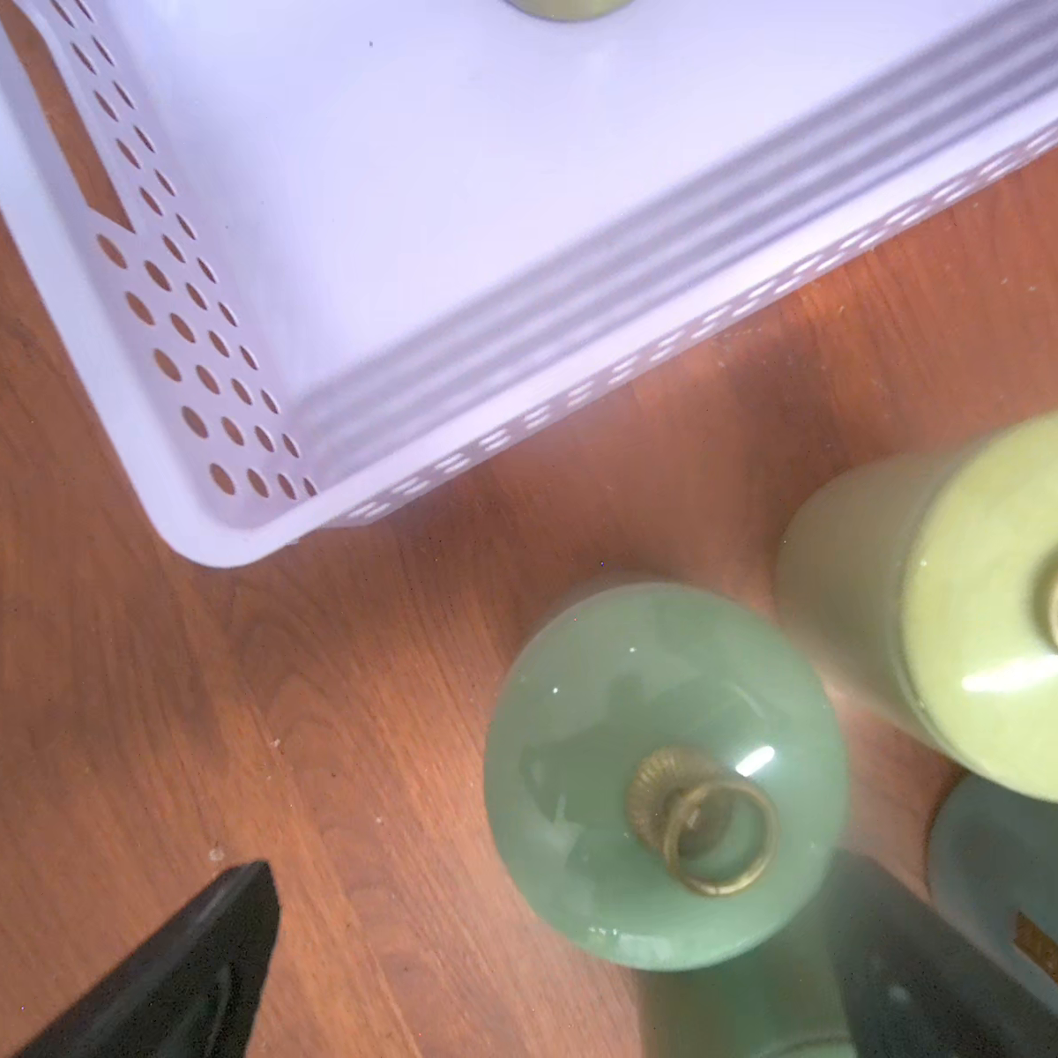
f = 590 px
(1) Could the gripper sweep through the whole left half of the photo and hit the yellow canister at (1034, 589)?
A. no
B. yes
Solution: A
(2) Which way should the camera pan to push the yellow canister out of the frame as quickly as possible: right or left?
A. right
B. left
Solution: B
